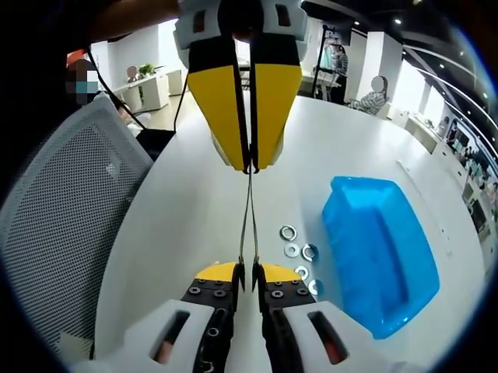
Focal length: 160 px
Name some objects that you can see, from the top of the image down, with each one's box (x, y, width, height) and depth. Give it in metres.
- green potted plant: [139, 64, 17, 14]; 2.192 m
- white desk: [113, 68, 70, 44]; 2.317 m
- white desk: [302, 70, 39, 17]; 1.604 m
- metal washer: [284, 243, 16, 15]; 0.158 m
- metal washer: [301, 244, 16, 18]; 0.155 m
- metal washer: [308, 280, 10, 16]; 0.128 m

